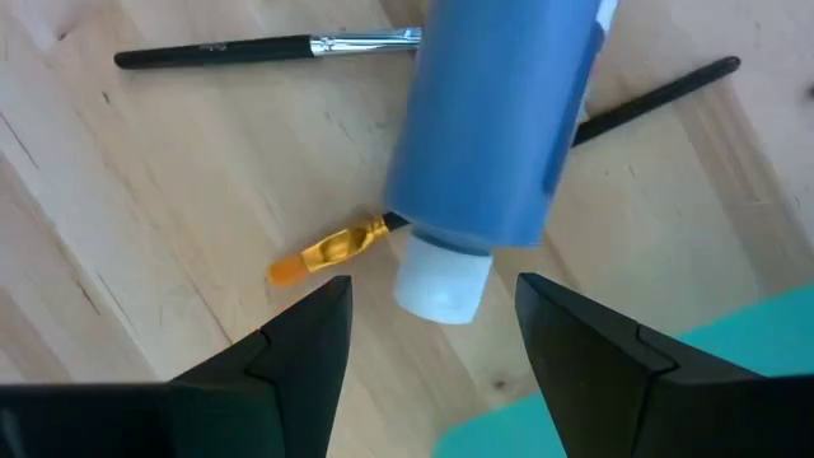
The vector from the blue bottle @ (506, 55) to the thin orange-tipped brush @ (349, 242) has a length of 92 millimeters.
Between the thin orange-tipped brush @ (349, 242) and the white cap @ (441, 274), the more distant from the lens is the thin orange-tipped brush.
The camera sees the blue bottle @ (506, 55) at a depth of 102 millimeters.
The white cap @ (441, 274) is approximately 26 millimeters in width.
